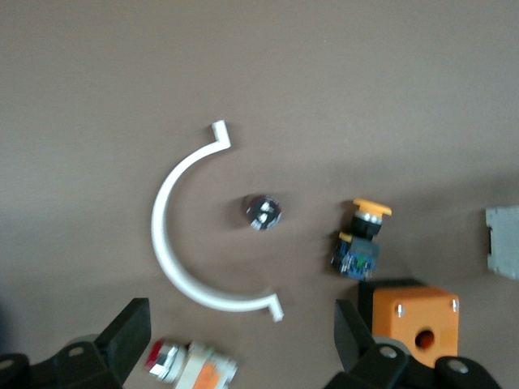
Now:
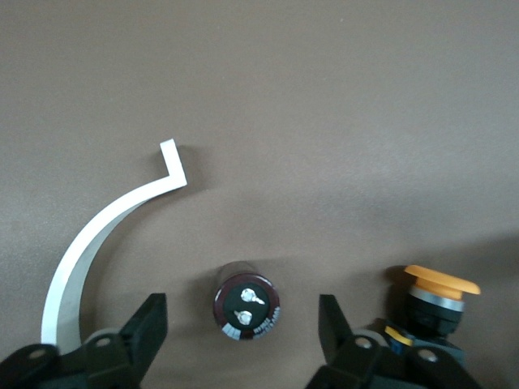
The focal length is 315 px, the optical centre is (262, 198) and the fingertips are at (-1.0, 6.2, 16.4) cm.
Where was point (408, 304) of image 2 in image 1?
[353, 221]
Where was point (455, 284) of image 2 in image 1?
[379, 208]
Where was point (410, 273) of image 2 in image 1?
[356, 204]
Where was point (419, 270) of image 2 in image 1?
[361, 201]
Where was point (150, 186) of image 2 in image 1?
[207, 147]
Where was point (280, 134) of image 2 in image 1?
[283, 117]
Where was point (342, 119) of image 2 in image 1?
[321, 107]
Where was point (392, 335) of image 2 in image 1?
[342, 237]
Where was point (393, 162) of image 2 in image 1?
[352, 136]
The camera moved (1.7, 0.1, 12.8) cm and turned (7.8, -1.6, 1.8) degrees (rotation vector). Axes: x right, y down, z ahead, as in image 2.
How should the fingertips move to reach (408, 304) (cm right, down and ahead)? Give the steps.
Same point in image 1: (353, 221)
Lens distortion: small
Without the rotation = (353, 221) rotated by (-7.8, 1.6, -1.8) degrees = (366, 262)
Parallax in x = 366 - 408 = -42 px
Pixels from centre = 366 - 262 = 104 px
Depth = (focal length × move right - pixels from centre × move ahead) / parallax = (315 × 1.7 - 104 × 12.8) / (-42) = (535.5 - 1331.2) / (-42) = -795.7 / (-42) = 18.9 cm
Right of the camera = (x - centre x) × depth / focal length = (408 - 262) × 18.9 / 315 = 8.8 cm
Down from the camera = (y - centre y) × depth / focal length = (304 - 198) × 18.9 / 315 = 6.4 cm
Offset = (right, down, depth) - fingertips = (8.8, 6.4, 18.9) - (-1.0, 6.2, 16.4) = (9.8, 0.2, 2.5) cm
Between the fingers? no
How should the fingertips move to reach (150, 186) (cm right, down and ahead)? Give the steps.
Same point in image 1: (207, 147)
Lens distortion: small
Without the rotation = (207, 147) rotated by (-7.8, 1.6, -1.8) degrees = (216, 192)
Parallax in x = 216 - 150 = 66 px
Pixels from centre = 216 - 262 = -46 px
Depth = (focal length × move right - pixels from centre × move ahead) / parallax = (315 × 1.7 - (-46) × 12.8) / 66 = (535.5 - (-588.8)) / 66 = 1124.3 / 66 = 17.0 cm
Right of the camera = (x - centre x) × depth / focal length = (150 - 262) × 17.0 / 315 = -6.0 cm
Down from the camera = (y - centre y) × depth / focal length = (186 - 198) × 17.0 / 315 = -0.6 cm
Offset = (right, down, depth) - fingertips = (-6.0, -0.6, 17.0) - (-1.0, 6.2, 16.4) = (-5.0, -6.8, 0.6) cm
Between the fingers? no
